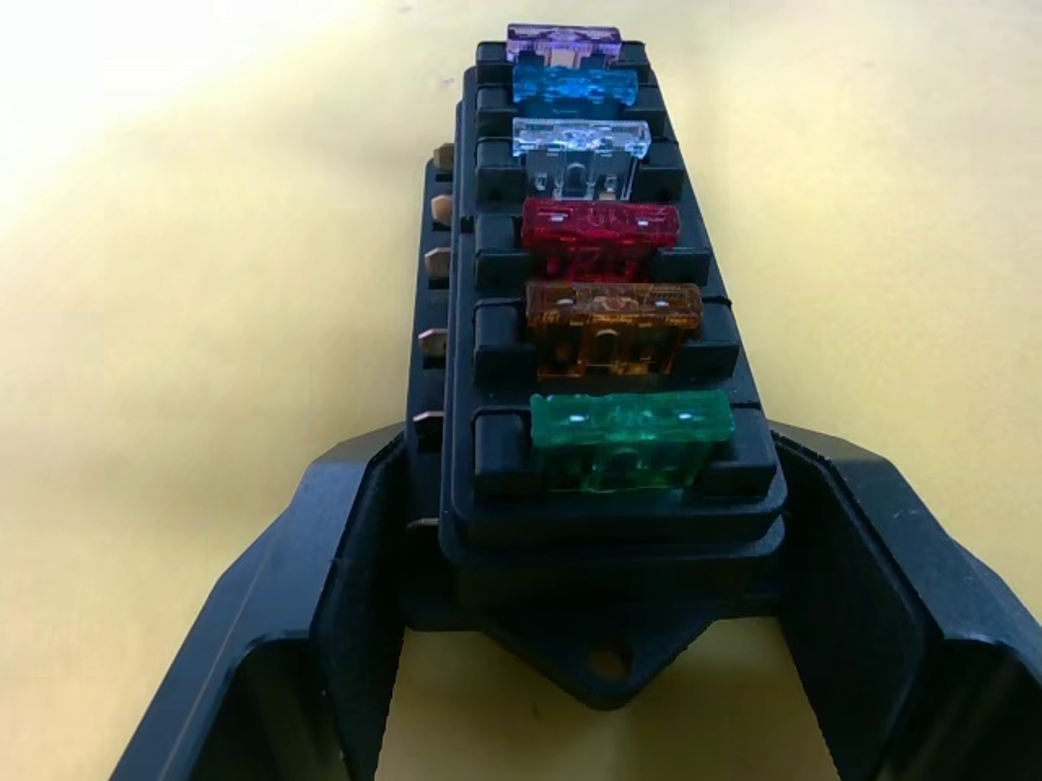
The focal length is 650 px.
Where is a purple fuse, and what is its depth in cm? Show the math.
Position in the image: (562, 47)
Endpoints: (507, 44), (619, 48)
Apparent size = √((619 - 507)² + (48 - 44)²) = 112 px
Real size ≈ 2.1 cm
Depth = focal length × real size / apparent size = 650 × 2.1 / 112 = 12.2 cm
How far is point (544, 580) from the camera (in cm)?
7.2
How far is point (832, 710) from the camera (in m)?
0.07
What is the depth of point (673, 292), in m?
0.08
